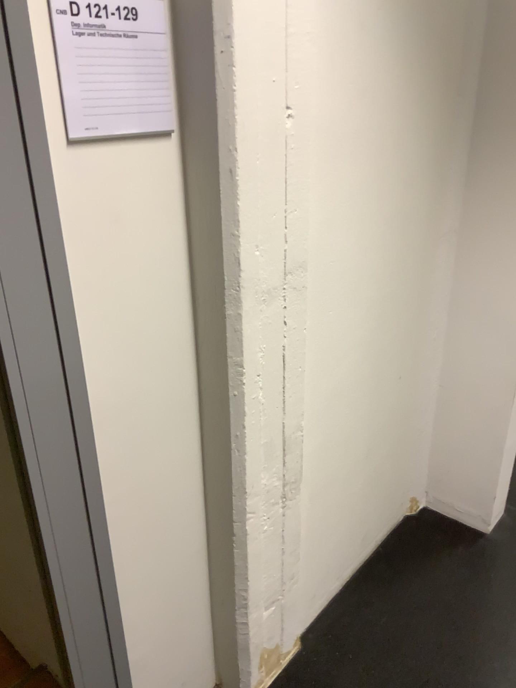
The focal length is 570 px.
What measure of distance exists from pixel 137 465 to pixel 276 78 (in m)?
0.81

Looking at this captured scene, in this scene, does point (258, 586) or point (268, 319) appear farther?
point (258, 586)

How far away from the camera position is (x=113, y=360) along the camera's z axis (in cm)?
106

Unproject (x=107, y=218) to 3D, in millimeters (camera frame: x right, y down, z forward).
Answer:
(-257, -204, 974)

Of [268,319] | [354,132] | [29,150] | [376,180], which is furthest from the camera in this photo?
[376,180]

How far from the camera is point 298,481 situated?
1.50m

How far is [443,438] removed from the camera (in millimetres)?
2113

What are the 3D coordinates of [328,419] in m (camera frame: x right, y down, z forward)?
(0.19, 0.22, 1.52)

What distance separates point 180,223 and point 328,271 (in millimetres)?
402

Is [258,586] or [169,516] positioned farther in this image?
[258,586]

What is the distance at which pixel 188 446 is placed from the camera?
130cm

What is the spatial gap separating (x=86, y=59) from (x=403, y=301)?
3.84 feet

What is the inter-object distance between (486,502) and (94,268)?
5.70 feet

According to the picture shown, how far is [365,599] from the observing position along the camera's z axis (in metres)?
1.87

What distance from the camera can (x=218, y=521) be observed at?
4.49 feet

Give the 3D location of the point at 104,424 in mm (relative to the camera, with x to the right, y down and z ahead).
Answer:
(-292, 169, 1086)

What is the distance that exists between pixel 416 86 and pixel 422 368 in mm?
938

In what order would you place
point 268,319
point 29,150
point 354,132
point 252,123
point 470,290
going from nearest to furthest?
point 29,150, point 252,123, point 268,319, point 354,132, point 470,290

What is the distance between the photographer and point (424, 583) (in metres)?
1.92

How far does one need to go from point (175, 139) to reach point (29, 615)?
1454 mm

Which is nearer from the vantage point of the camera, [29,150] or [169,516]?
[29,150]

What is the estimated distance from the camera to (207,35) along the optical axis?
3.10 feet

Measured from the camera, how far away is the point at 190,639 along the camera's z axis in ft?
4.90
